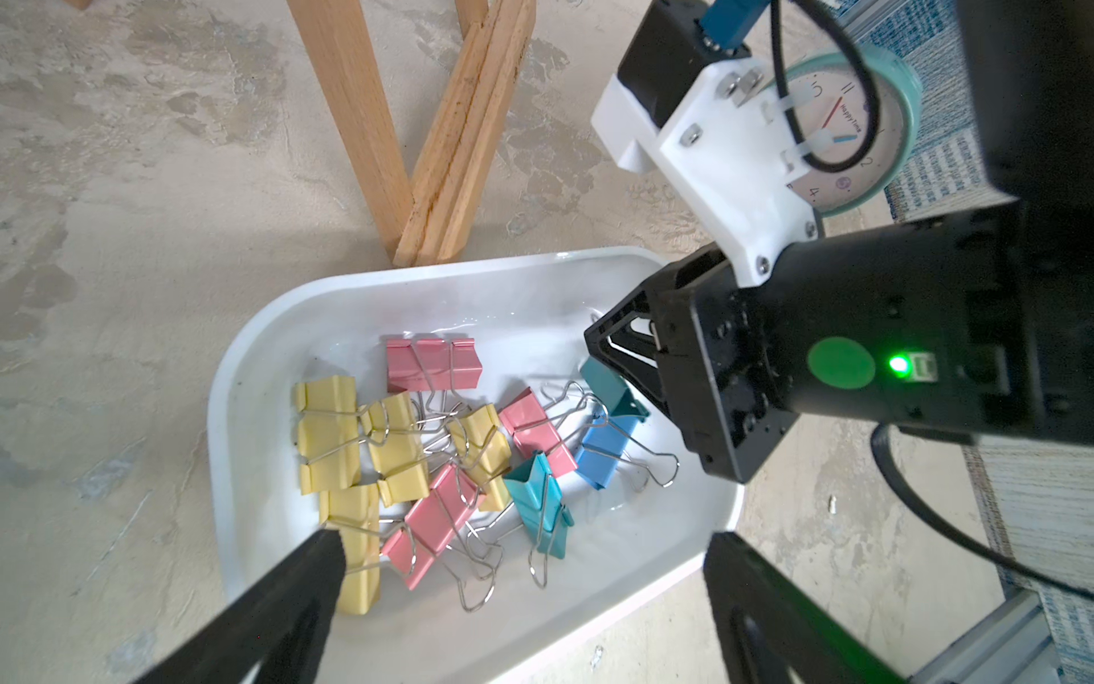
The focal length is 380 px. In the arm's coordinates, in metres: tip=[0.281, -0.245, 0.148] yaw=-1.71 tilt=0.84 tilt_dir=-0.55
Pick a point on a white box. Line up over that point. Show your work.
White box: pixel (223, 451)
Where the gripper would land: (437, 497)
Error right in the picture ≈ -0.082 m
Error up in the picture ≈ 0.022 m
Picture right, in the arm's axes = (cos(yaw), sin(yaw)) = (cos(-1.71), sin(-1.71)) = (-0.139, -0.990)
Picture up, in the arm's axes = (-sin(yaw), cos(yaw)) = (0.990, -0.139)
Move = error right × picture right + error up × picture up = -0.082 × (-0.139, -0.990) + 0.022 × (0.990, -0.139) = (0.033, 0.078) m
New position = tip + move = (0.281, -0.245) + (0.033, 0.078) = (0.314, -0.167) m
Length of the move = √(0.033² + 0.078²) = 0.085 m
Lined up to begin with (within 0.02 m)? 0.085 ≥ 0.02, so no
